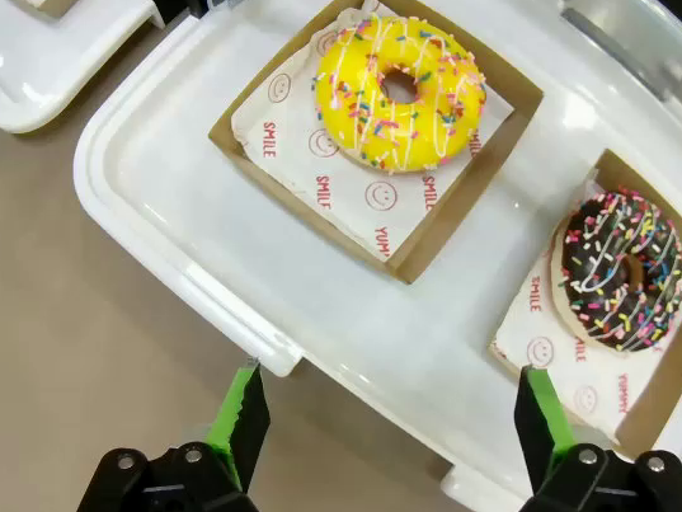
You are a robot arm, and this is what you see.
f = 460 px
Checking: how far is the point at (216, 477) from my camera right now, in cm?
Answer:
8.7 cm
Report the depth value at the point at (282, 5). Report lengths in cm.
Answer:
27.4 cm
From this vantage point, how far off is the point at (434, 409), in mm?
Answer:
242 mm
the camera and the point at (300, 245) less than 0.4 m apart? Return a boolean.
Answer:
True
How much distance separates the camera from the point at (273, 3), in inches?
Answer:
10.8 in
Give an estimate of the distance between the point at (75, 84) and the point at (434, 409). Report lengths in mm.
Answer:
291 mm
